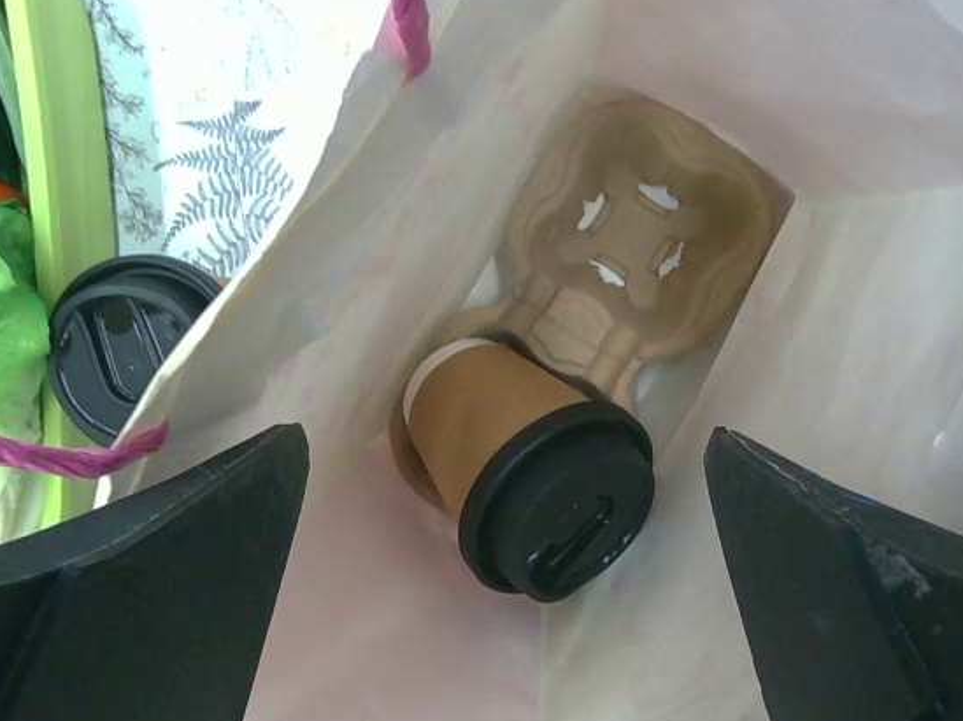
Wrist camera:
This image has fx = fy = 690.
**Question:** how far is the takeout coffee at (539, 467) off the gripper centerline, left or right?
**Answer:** 1 cm to the right.

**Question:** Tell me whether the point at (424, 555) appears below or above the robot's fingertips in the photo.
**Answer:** Below.

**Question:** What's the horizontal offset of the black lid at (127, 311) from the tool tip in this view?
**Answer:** 15 cm to the left.

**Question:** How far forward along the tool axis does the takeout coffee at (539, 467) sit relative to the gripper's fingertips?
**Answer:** Around 4 cm.

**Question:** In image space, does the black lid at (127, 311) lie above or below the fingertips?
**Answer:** Above.

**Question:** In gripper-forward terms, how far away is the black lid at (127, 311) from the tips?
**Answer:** Around 11 cm.

